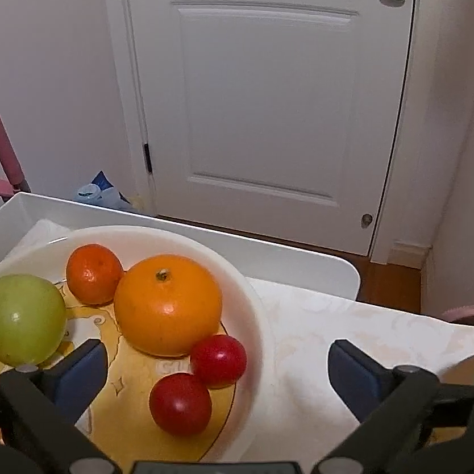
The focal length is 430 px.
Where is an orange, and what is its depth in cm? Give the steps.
Pixel: (166, 300)
Opposite edges: (124, 336), (209, 273)
Apparent size = √((209 − 124)² + (336 − 273)²) = 106 px
Real size ≈ 5.8 cm
Depth = focal length × real size / apparent size = 430 × 5.8 / 106 = 23.5 cm
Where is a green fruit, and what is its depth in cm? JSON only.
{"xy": [21, 313], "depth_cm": 20.9}
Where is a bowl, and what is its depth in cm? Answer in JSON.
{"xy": [119, 423], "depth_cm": 21.0}
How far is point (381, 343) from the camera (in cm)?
24.3
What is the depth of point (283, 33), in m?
0.944
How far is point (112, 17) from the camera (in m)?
1.038
